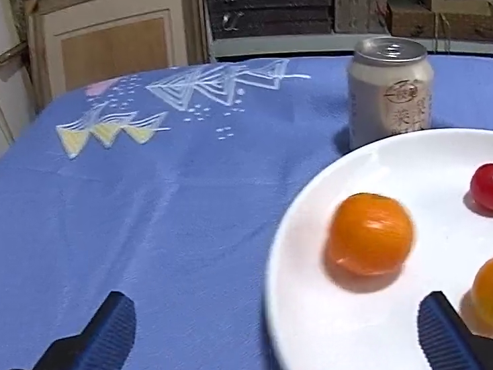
From this photo, how wide is the small orange fruit at x=373, y=234, in cm? Digits only. Answer: 4.4
Report the depth value at the small orange fruit at x=373, y=234. (in cm) Digits only. Answer: 19.8
Which of the small red fruit at x=491, y=182 and the white plate at x=350, y=355 is at the greater distance from the camera? Answer: small red fruit
